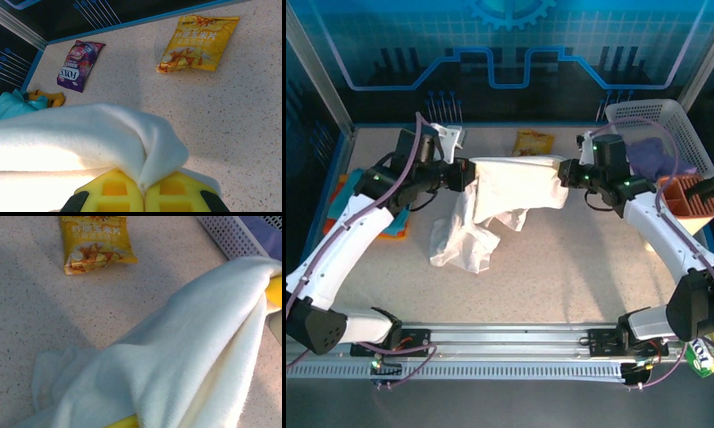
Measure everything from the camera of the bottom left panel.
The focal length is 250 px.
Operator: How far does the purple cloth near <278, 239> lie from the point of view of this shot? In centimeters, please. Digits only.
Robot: 56.8
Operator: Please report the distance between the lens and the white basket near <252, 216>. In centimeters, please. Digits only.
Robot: 63.2
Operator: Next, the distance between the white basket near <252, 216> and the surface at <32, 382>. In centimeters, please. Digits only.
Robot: 62.2
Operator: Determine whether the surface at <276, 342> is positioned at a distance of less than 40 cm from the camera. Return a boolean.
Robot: False
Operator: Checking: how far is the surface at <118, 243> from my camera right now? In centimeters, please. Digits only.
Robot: 49.2
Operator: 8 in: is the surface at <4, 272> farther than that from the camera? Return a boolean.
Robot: True
